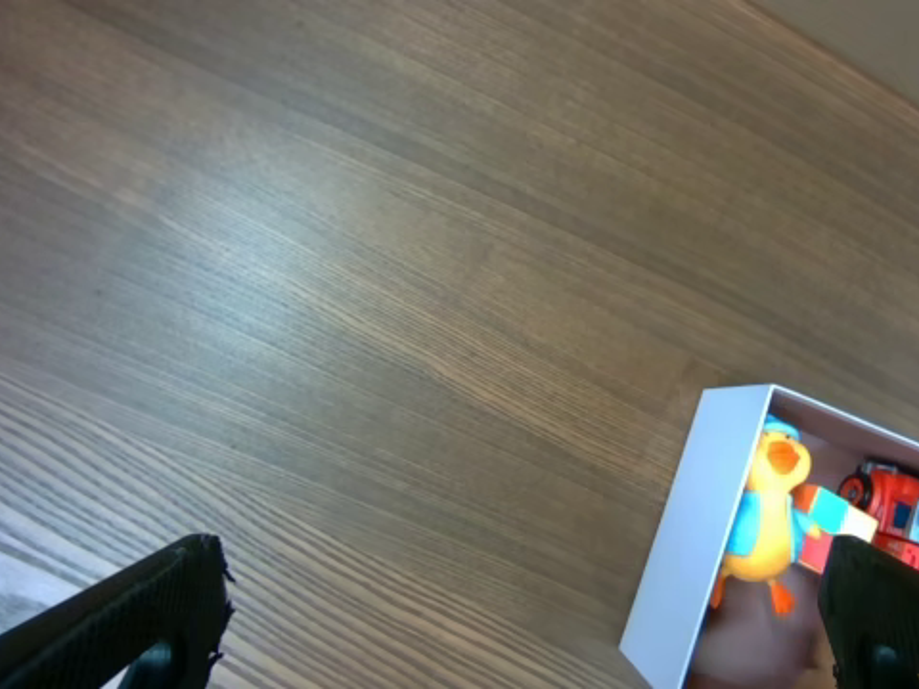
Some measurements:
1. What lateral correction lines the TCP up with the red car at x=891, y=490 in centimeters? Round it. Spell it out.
Right by twenty-four centimetres
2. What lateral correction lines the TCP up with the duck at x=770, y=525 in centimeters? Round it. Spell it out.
Right by fifteen centimetres
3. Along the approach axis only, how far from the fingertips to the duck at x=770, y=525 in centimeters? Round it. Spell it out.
Twenty-two centimetres
